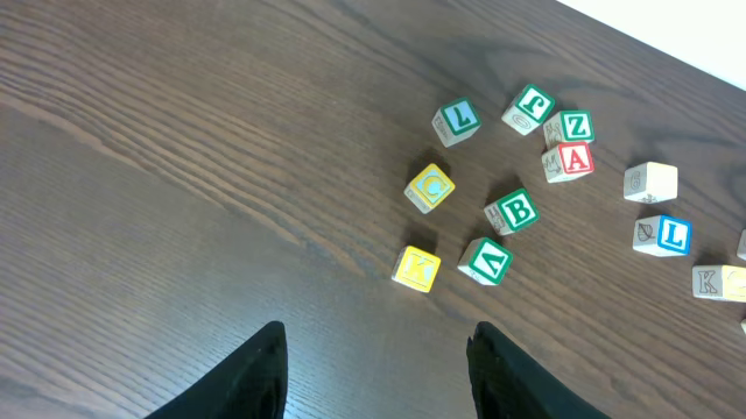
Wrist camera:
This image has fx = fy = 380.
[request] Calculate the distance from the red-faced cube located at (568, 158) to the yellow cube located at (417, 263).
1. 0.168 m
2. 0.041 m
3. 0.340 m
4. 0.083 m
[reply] 1
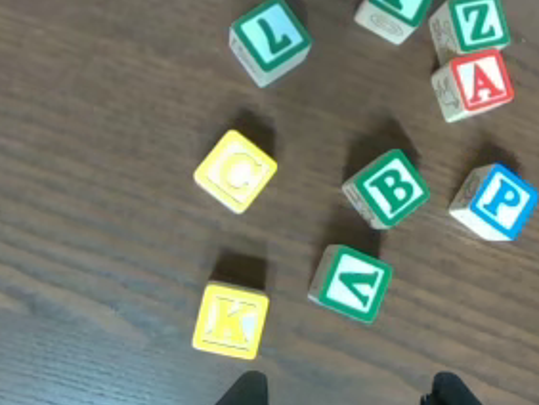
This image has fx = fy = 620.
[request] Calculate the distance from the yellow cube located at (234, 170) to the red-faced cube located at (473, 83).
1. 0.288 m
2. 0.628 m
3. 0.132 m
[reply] 3
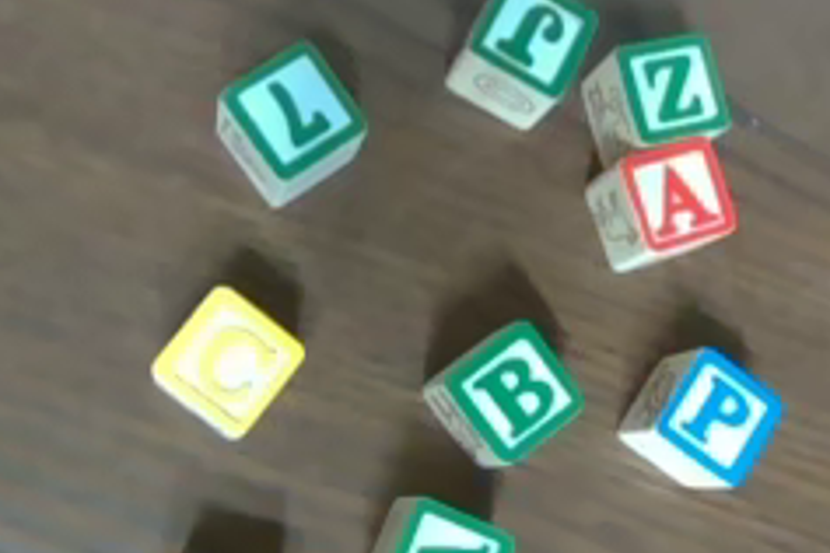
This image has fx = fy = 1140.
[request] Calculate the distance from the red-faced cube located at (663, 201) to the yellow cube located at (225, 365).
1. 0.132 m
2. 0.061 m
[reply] 1
